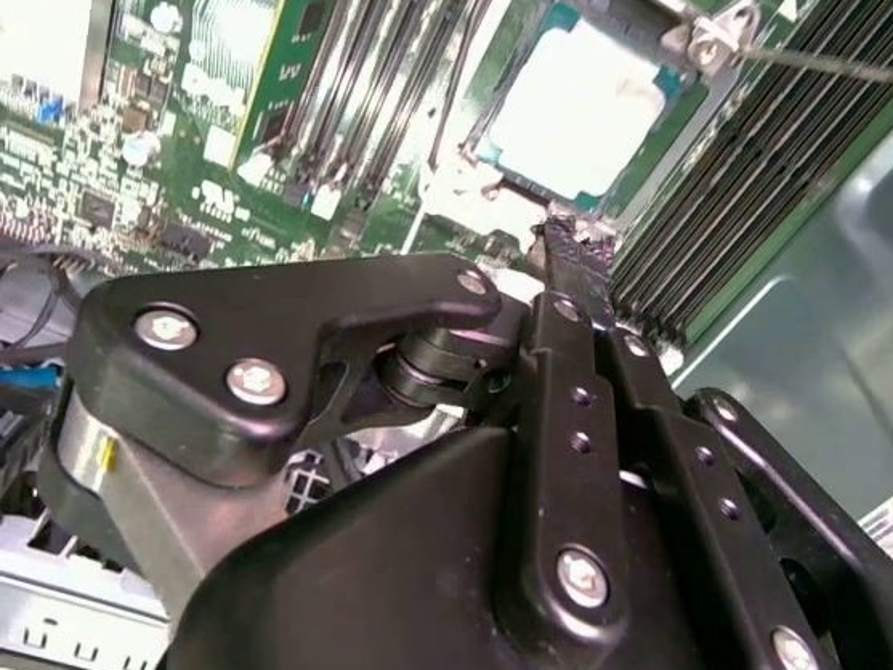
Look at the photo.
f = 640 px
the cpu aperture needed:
4.3cm.
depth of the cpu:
19.3cm.
